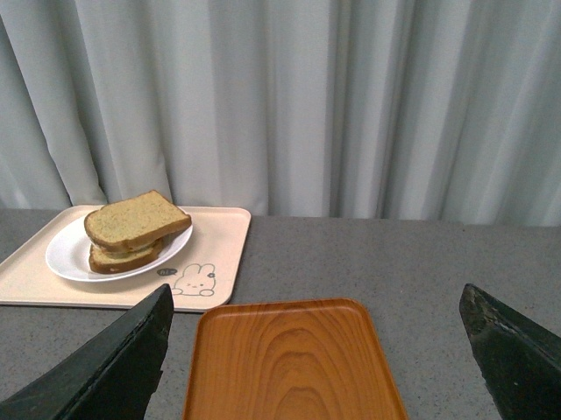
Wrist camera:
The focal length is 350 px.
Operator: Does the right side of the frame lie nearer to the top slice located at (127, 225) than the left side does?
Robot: no
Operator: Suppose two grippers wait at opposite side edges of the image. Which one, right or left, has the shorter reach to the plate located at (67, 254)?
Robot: left
